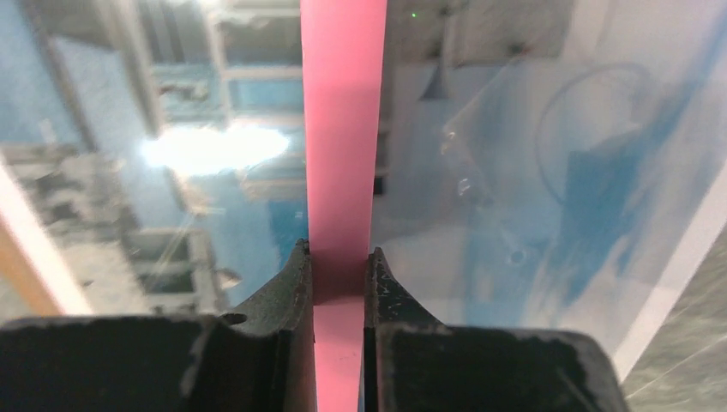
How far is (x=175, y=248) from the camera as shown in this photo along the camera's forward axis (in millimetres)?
158

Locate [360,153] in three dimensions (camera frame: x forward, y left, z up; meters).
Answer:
(0.099, 0.001, 0.015)

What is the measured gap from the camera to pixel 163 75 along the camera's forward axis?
12.0cm

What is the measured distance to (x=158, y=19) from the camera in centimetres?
11.2

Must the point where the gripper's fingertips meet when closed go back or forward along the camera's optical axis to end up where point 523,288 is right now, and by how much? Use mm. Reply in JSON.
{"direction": "forward", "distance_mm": 24}

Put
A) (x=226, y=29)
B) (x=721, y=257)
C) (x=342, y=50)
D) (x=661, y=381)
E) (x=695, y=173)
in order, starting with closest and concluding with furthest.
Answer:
1. (x=342, y=50)
2. (x=226, y=29)
3. (x=695, y=173)
4. (x=721, y=257)
5. (x=661, y=381)

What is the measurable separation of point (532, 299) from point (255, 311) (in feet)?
0.473

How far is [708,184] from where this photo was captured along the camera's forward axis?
0.144 m

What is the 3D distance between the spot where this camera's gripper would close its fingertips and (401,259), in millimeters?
27

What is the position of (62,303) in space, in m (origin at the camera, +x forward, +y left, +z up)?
(0.178, 0.146, -0.046)

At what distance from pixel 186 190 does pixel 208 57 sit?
52 millimetres

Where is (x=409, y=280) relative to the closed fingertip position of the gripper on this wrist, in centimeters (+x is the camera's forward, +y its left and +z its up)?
(2.0, -2.7, -1.5)

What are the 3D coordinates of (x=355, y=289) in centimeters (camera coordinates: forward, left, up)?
(9.6, 0.2, -2.1)

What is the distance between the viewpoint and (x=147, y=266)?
16.4 cm

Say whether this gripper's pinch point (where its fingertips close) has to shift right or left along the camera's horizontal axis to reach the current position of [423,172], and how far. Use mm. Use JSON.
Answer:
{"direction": "right", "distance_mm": 29}

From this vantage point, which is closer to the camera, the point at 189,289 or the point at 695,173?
the point at 695,173

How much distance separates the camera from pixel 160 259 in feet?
0.530

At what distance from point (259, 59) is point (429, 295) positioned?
124mm

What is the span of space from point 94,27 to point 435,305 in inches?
6.65

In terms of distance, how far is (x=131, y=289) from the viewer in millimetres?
172

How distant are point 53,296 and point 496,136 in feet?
0.697

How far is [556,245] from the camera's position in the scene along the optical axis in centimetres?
15.9

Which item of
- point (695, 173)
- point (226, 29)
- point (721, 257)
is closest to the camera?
point (226, 29)

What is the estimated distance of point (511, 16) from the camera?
0.369 ft

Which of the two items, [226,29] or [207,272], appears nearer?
[226,29]

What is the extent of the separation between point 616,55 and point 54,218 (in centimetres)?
21.9

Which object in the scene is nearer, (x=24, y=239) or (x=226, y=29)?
(x=226, y=29)
